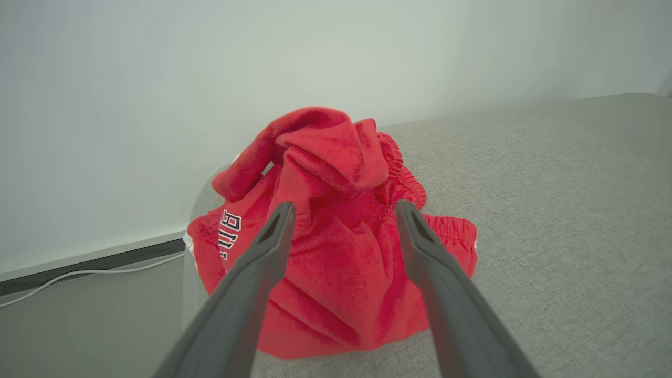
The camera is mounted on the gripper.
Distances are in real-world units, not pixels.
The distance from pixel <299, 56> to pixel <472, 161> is 29.0 cm.
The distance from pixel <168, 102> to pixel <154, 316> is 36.9 cm.
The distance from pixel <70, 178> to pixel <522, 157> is 64.2 cm.
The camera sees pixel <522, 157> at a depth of 28.8 cm.
